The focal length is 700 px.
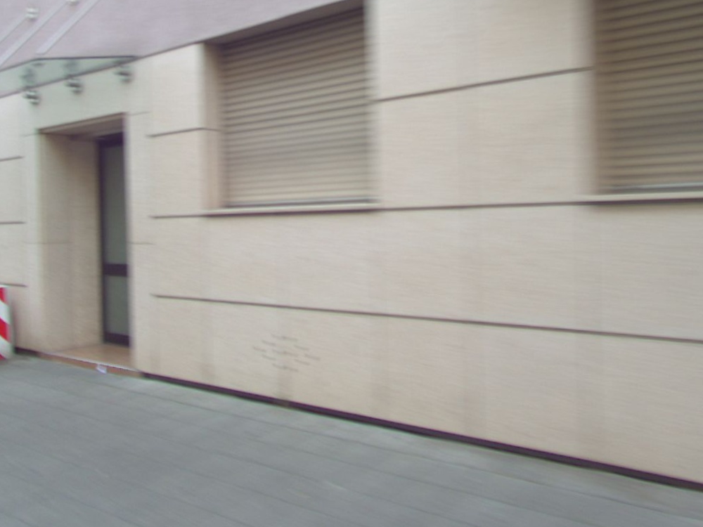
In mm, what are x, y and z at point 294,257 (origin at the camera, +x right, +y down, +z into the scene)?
(-406, -44, 4931)

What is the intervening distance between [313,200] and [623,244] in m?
2.20

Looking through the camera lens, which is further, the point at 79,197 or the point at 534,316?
the point at 79,197

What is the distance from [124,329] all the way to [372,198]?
410 centimetres

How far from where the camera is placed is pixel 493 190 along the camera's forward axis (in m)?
4.06

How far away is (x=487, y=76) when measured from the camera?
4.03m

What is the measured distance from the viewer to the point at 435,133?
424 cm

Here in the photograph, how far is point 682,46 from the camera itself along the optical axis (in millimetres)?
3747

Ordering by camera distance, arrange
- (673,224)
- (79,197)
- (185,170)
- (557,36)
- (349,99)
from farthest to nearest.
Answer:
(79,197) > (185,170) > (349,99) > (557,36) > (673,224)

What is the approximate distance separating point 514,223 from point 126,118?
3.91 m

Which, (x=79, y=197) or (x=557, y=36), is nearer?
(x=557, y=36)

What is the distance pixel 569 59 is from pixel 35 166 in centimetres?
535

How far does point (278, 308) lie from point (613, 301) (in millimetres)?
2270

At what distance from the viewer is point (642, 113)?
3880 millimetres

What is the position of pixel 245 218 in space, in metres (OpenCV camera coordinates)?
(-0.80, -0.33, 5.18)

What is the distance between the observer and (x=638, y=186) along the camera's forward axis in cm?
362

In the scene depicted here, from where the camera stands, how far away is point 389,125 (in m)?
4.40

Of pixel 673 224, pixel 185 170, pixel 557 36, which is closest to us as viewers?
pixel 673 224

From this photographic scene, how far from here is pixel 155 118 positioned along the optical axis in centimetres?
570

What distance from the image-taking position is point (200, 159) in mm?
5434

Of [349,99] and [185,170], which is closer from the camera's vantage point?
[349,99]

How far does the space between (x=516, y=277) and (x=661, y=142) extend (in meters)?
1.01

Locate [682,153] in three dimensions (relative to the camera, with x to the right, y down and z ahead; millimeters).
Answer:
(1690, -557, 3786)
